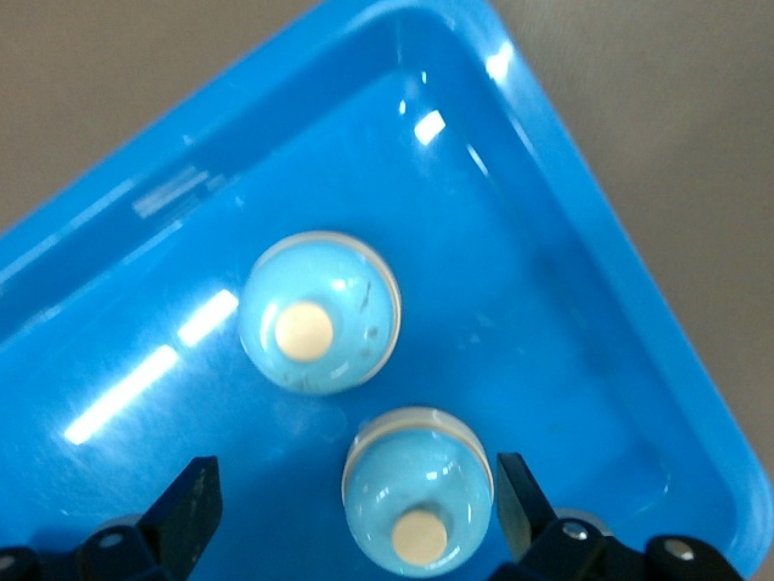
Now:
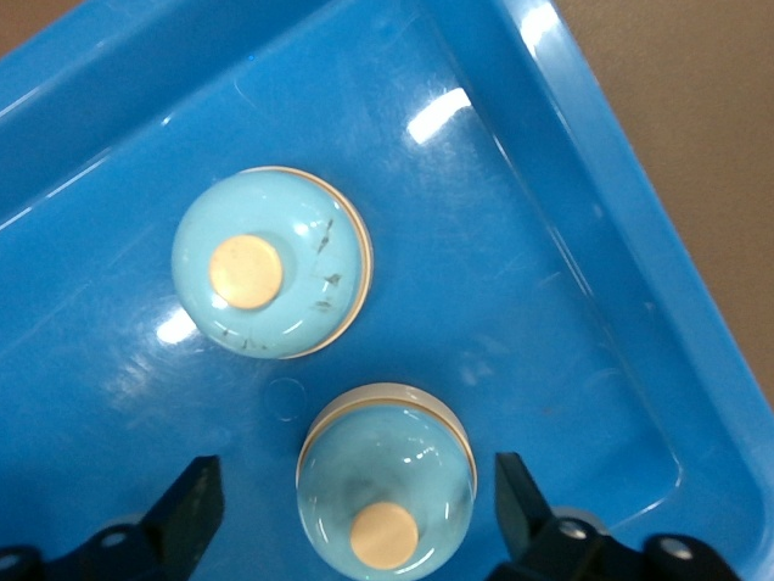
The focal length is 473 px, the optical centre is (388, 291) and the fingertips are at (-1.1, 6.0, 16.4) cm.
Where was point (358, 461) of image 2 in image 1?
[395, 477]
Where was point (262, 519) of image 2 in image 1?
[313, 524]
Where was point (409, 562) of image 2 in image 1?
[440, 558]
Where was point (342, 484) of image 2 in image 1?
[383, 496]
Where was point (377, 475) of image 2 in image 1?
[412, 488]
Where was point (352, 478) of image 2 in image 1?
[391, 491]
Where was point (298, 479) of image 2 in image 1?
[344, 491]
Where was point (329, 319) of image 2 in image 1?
[369, 362]
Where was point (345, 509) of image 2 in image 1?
[387, 516]
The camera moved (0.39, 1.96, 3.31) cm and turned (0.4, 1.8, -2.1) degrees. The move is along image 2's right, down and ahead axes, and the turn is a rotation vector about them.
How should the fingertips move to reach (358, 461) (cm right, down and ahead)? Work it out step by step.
Match in image 1: (395, 477)
Lens distortion: small
With the camera's turn undone = (395, 477) rotated by (-0.4, -1.8, 2.1) degrees = (373, 481)
Disparity in y = 481 - 461 = 20 px
Pixels from centre = 481 - 291 = 190 px
Depth = (focal length * move down - pixels from centre * move ahead) / disparity = (473 * 1.96 - 190 * 3.31) / 20 = (927.08 - 628.9) / 20 = 298.18 / 20 = 14.9 cm
Right of the camera = (x - centre x) * depth / focal length = (358 - 388) * 14.9 / 473 = -0.9 cm
Down from the camera = (y - centre y) * depth / focal length = (461 - 291) * 14.9 / 473 = 5.4 cm
Offset = (right, down, depth) - fingertips = (-0.9, 5.4, 14.9) - (-1.1, 6.0, 16.4) = (0.2, -0.6, -1.5) cm
Is that point where the fingertips would close? yes
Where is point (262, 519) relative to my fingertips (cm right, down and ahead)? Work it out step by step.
Match in image 1: (313, 524)
Lens distortion: small
With the camera's turn undone = (313, 524) rotated by (-0.4, -1.8, 2.1) degrees = (289, 526)
Disparity in x = 289 - 262 = 27 px
Pixels from centre = 289 - 388 = -99 px
Depth = (focal length * move right - pixels from centre * move ahead) / disparity = (473 * 0.39 - (-99) * 3.31) / 27 = (184.47 - (-327.69)) / 27 = 512.16 / 27 = 19.0 cm
Right of the camera = (x - centre x) * depth / focal length = (262 - 388) * 19.0 / 473 = -5.1 cm
Down from the camera = (y - centre y) * depth / focal length = (519 - 291) * 19.0 / 473 = 9.2 cm
Offset = (right, down, depth) - fingertips = (-5.1, 9.2, 19.0) - (-1.1, 6.0, 16.4) = (-4.0, 3.2, 2.6) cm
Is that point where the fingertips would close? no
